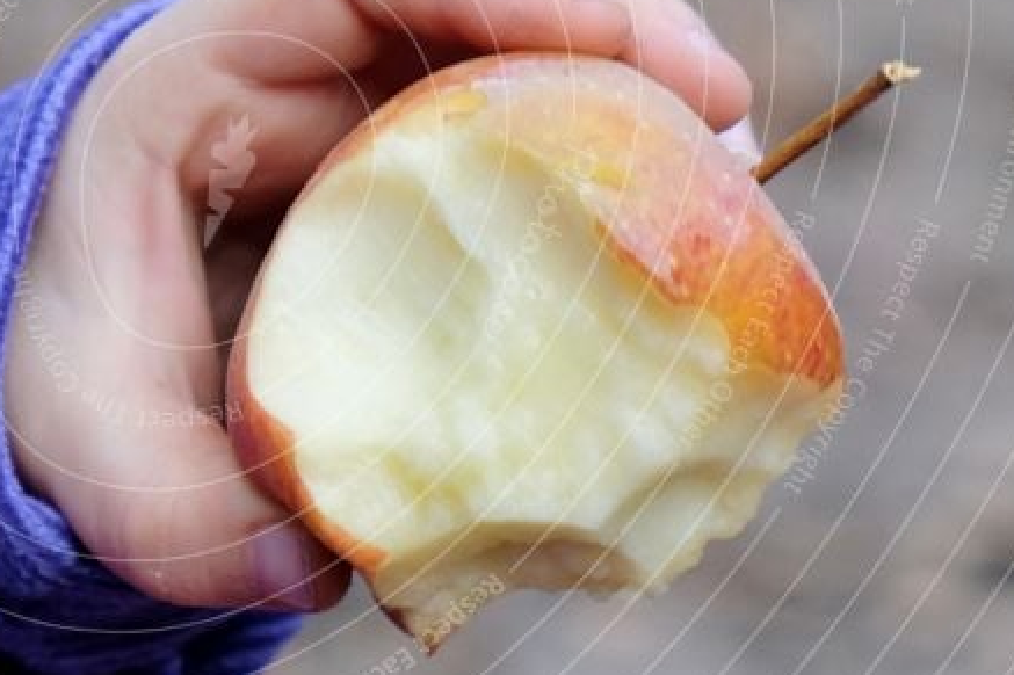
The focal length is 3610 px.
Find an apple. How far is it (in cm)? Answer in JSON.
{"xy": [530, 342], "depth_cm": 40.3}
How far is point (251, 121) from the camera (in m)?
0.415
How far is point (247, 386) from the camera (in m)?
0.395
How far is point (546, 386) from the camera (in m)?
0.401
